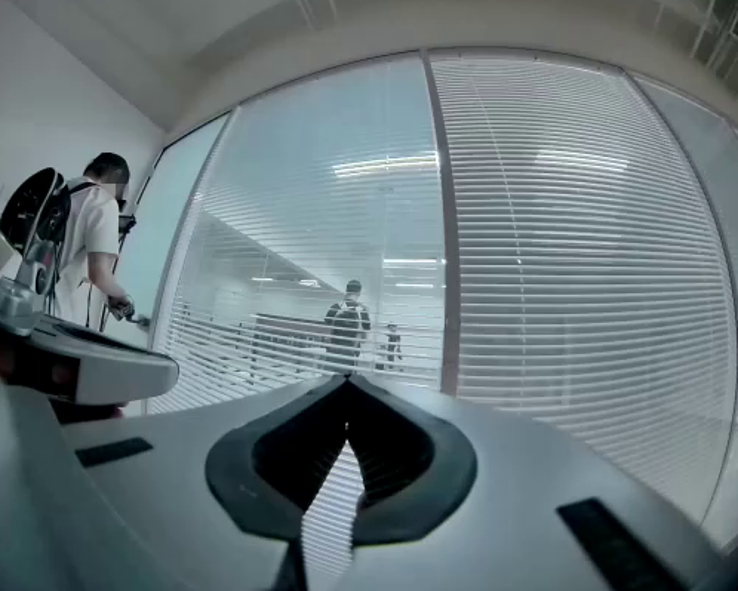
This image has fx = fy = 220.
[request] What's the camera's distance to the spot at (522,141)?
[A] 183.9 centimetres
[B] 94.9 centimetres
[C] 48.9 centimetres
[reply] C
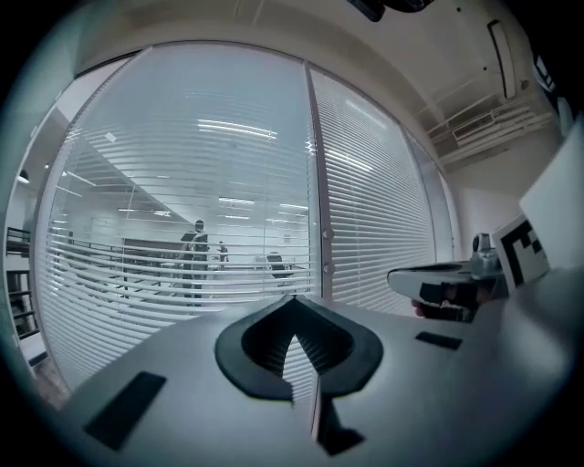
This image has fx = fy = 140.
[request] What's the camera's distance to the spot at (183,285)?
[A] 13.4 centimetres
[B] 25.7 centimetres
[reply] B
